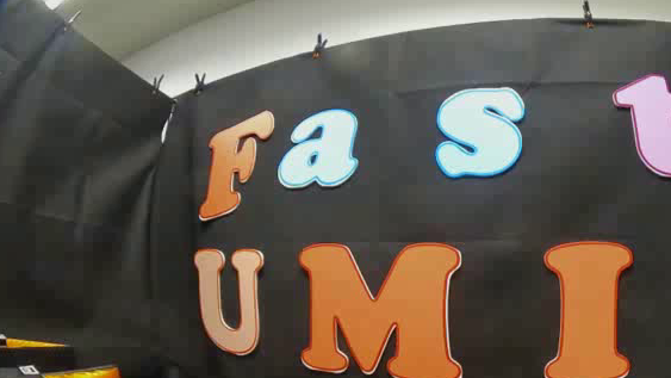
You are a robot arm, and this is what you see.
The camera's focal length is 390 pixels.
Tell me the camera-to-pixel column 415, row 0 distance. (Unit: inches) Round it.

58

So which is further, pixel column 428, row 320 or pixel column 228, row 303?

pixel column 228, row 303

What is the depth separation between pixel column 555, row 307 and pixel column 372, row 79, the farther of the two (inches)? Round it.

15

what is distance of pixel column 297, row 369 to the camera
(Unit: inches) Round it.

30

